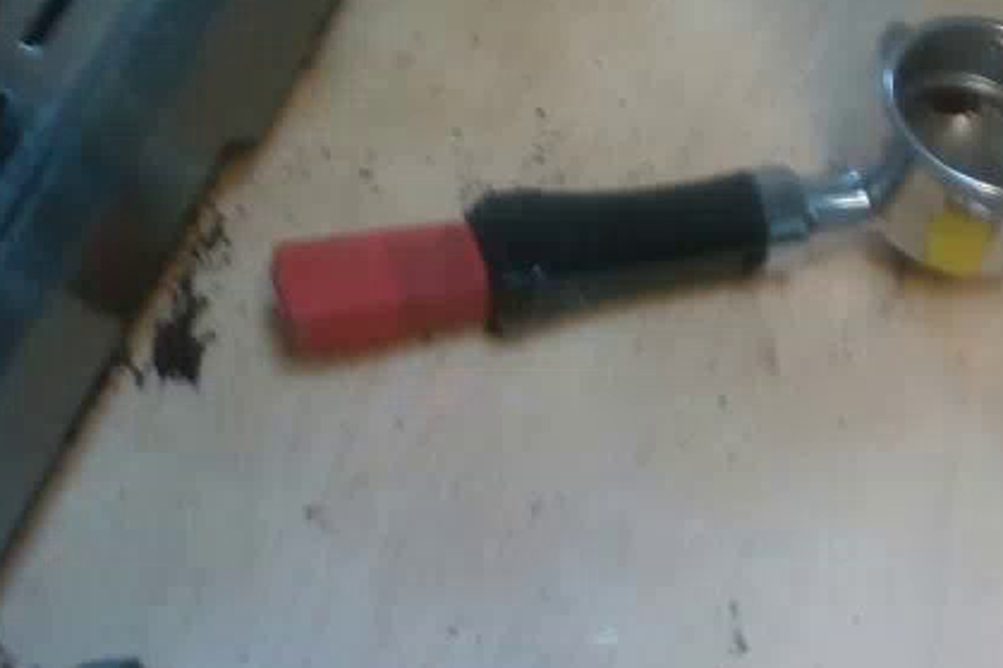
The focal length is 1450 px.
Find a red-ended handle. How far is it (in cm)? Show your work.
Position in the image: (367, 290)
Edges: (279, 303), (487, 273)
Apparent span = √((487 − 279)² + (303 − 273)²) = 210 px
Actual span ≈ 4.7 cm
Depth = focal length × actual span / apparent span = 1450 × 4.7 / 210 = 32.5 cm
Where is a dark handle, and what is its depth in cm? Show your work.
Position in the image: (558, 250)
Edges: (488, 265), (760, 201)
Apparent span = √((760 − 488)² + (265 − 201)²) = 279 px
Actual span ≈ 7.0 cm
Depth = focal length × actual span / apparent span = 1450 × 7.0 / 279 = 36.4 cm
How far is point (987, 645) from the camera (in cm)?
33.5
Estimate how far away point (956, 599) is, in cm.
34.0
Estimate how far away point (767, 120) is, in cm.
39.8
